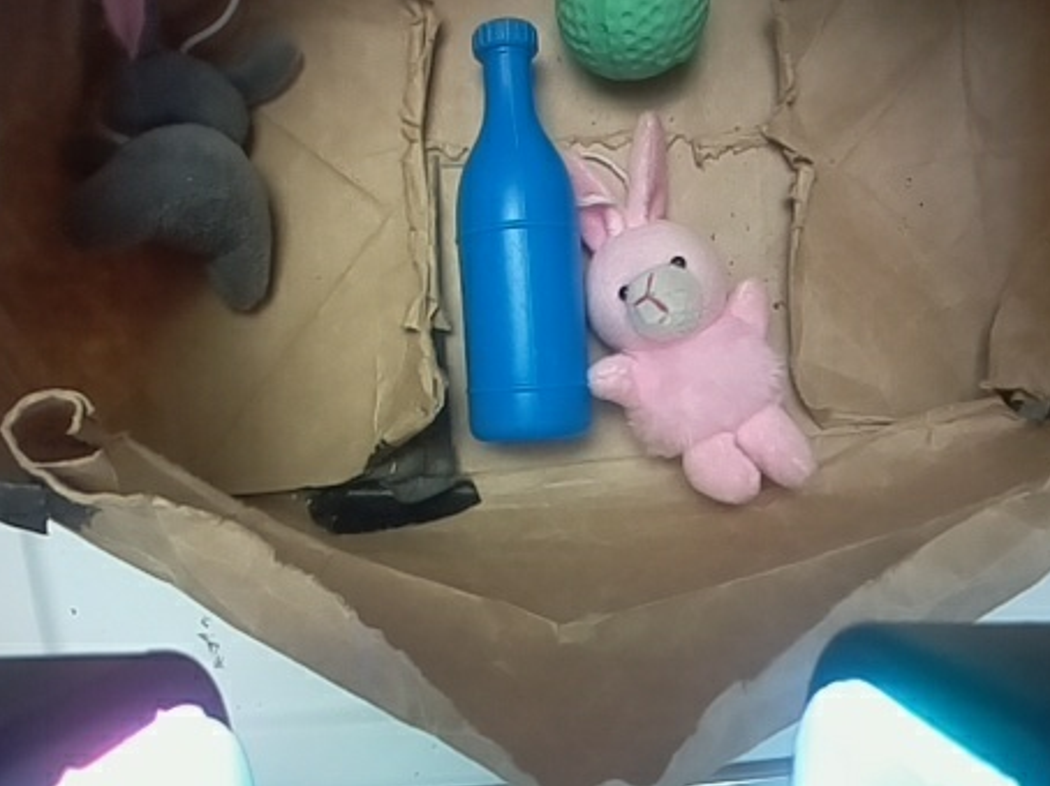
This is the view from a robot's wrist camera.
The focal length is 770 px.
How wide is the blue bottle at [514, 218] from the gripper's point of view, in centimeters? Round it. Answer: 3 centimeters
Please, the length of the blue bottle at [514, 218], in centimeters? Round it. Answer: 12 centimeters
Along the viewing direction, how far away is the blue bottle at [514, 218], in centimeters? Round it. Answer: 20 centimeters
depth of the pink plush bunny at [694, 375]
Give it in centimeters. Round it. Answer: 20 centimeters
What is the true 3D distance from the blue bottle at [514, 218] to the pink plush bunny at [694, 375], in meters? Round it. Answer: 0.06 meters
